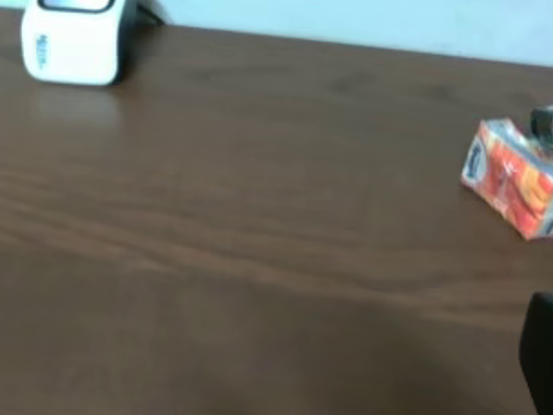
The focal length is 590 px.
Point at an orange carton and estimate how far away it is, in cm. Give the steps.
Pixel: (514, 174)
Opposite edges: (496, 206), (540, 147)
Size in the image = √((540 − 496)² + (206 − 147)²) = 74 px
Real size ≈ 4.9 cm
Depth = focal length × real size ÷ size in the image = 590 × 4.9 ÷ 74 = 39.1 cm
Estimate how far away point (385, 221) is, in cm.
40.6
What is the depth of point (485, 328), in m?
0.336
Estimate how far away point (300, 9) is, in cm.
61.9
